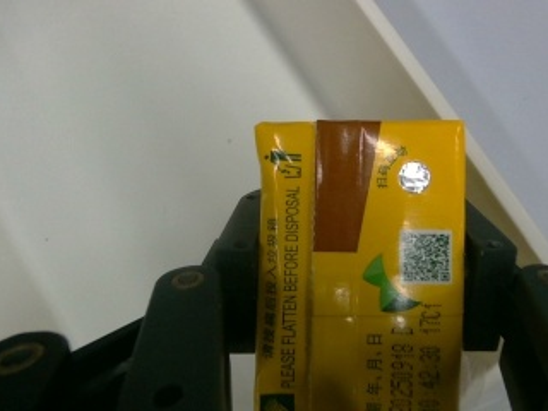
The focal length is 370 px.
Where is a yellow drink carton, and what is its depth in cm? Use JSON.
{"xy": [360, 257], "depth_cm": 7.5}
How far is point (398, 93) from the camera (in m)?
0.190
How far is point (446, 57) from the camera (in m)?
0.195
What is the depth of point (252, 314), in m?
0.076
